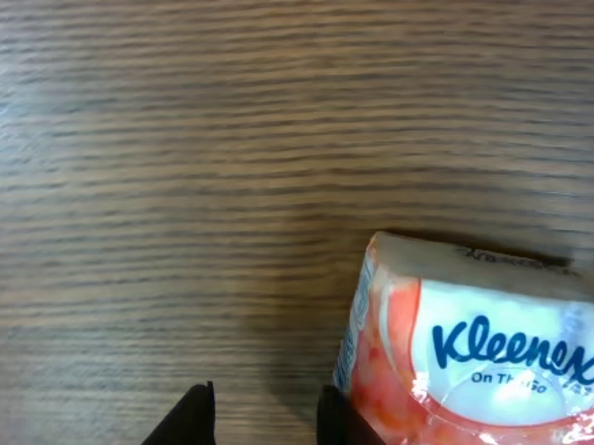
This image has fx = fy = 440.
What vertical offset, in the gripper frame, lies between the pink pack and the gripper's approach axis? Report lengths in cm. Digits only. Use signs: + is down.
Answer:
-2.1
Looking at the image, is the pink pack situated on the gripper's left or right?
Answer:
right
